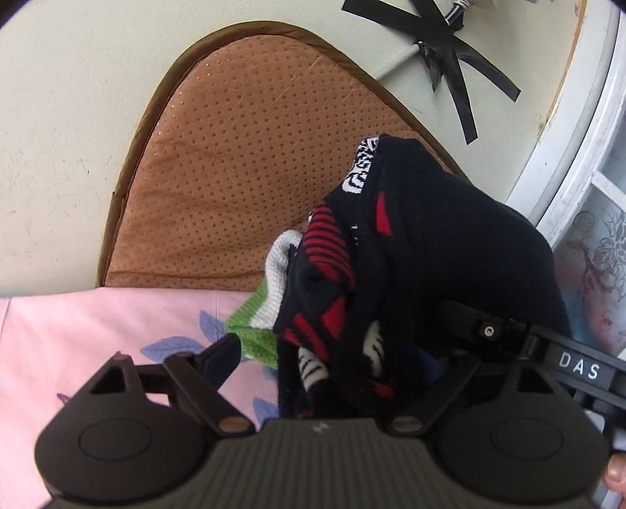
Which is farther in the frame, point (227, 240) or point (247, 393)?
point (227, 240)

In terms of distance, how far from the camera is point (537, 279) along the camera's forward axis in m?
0.14

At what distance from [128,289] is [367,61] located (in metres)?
0.25

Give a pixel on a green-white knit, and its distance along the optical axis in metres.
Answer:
(262, 317), 0.175 metres

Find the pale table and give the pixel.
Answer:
(59,118)

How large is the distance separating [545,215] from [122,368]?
0.52 metres

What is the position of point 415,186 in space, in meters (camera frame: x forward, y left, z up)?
(0.141, -0.049, 0.042)

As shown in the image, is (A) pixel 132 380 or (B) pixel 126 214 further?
(B) pixel 126 214

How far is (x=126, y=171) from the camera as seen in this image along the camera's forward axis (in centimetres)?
15.6

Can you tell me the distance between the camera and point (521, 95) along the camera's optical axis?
9.71 inches

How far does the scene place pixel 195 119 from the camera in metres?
0.15

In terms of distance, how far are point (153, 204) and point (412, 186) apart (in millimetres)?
168

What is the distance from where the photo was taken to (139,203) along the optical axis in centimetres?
17.1

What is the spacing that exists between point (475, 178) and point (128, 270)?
385mm

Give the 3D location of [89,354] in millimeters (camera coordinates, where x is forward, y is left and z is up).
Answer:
(140, 154, -58)

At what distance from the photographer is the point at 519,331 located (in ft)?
0.39

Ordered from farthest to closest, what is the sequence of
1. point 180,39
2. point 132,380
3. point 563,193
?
point 563,193 → point 180,39 → point 132,380

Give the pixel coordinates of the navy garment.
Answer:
[423, 251]

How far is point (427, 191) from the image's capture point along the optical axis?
5.52 inches

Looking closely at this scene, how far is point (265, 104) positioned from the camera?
15.9 centimetres
